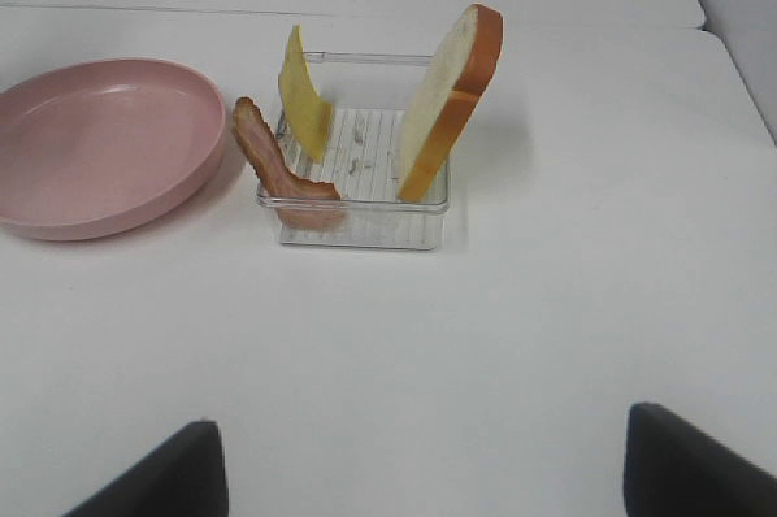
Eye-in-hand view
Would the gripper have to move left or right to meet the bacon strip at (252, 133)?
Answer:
Left.
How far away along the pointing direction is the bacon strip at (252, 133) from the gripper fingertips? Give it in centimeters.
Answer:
35 centimeters.
